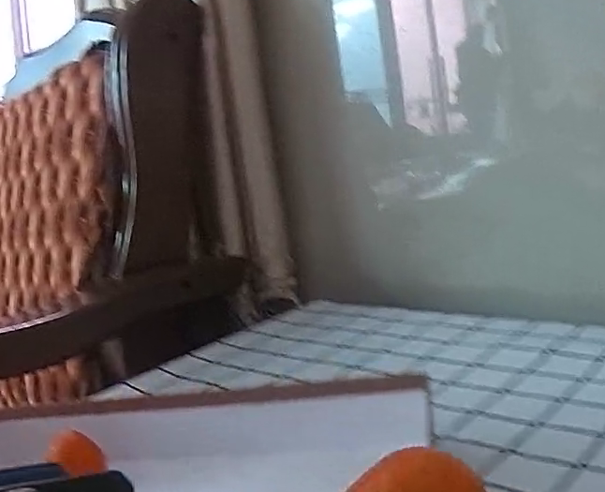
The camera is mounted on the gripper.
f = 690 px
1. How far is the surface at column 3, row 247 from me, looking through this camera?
Around 0.990 meters
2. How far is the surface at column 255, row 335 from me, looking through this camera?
Around 0.719 meters
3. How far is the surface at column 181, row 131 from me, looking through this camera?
Around 0.835 meters
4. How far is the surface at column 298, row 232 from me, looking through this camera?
Around 0.876 meters
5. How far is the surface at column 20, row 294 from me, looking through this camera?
Around 0.926 meters
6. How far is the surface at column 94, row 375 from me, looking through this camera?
Around 0.782 meters
